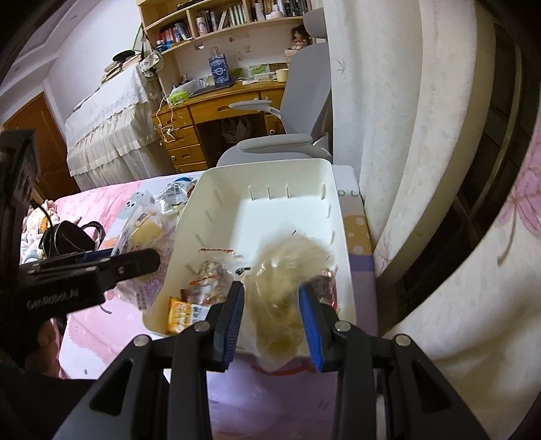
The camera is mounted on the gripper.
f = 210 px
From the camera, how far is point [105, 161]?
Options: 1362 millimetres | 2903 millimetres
1362 millimetres
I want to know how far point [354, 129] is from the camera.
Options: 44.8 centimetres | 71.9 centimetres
44.8 centimetres
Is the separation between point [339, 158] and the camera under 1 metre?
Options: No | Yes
Yes
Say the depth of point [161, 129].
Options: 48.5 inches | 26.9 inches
48.5 inches
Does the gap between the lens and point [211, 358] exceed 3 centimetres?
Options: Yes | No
Yes
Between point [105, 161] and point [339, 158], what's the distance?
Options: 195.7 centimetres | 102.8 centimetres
195.7 centimetres
